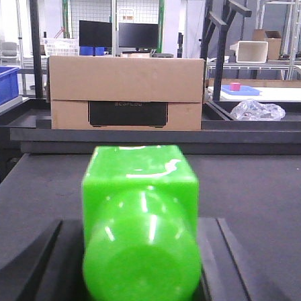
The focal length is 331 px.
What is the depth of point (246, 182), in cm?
83.0
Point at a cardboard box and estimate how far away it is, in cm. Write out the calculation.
Location: (126, 91)
Edge pixels: (50, 92), (202, 94)
Size in the image = sqrt((202 - 50)^2 + (94 - 92)^2) = 152 px
Real size ≈ 44.0 cm
Distance from the camera = focal length * real size / size in the image = 331 * 44.0 / 152 = 95.8 cm
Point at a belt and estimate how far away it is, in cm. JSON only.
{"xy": [275, 202], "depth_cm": 73.5}
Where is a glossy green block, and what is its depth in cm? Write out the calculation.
Location: (140, 202)
Edge pixels: (83, 234), (196, 233)
Size in the image = sqrt((196 - 83)^2 + (234 - 233)^2) = 113 px
Real size ≈ 2.9 cm
Distance from the camera = focal length * real size / size in the image = 331 * 2.9 / 113 = 8.5 cm
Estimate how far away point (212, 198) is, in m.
0.74
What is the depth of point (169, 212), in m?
0.08
